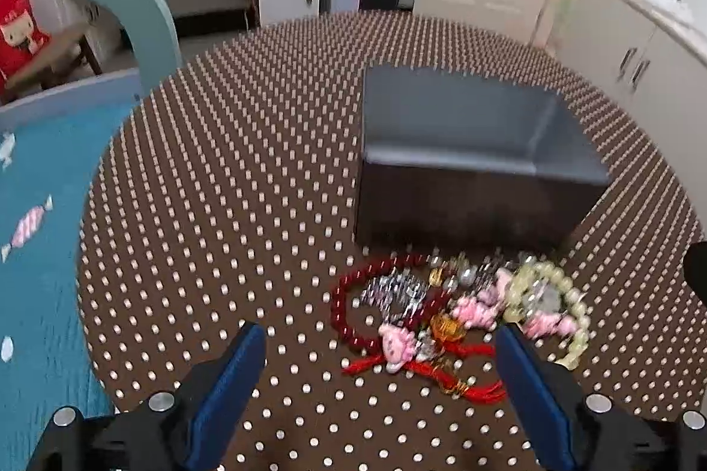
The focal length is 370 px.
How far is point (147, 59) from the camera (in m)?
0.611
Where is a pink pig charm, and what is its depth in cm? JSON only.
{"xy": [398, 342], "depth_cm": 17.5}
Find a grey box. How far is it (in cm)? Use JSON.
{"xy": [488, 182], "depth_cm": 18.3}
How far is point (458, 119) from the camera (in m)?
0.261
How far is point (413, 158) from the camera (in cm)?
26.8
